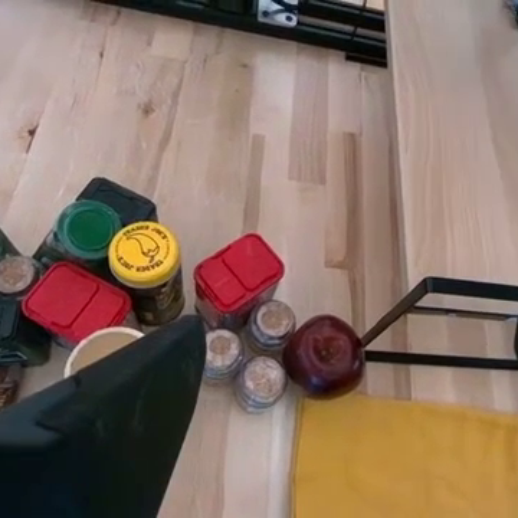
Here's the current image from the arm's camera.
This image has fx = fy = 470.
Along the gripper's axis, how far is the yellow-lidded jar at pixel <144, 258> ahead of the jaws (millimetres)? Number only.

216

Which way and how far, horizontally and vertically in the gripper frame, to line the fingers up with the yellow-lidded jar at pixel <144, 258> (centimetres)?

left 13.5, down 6.2

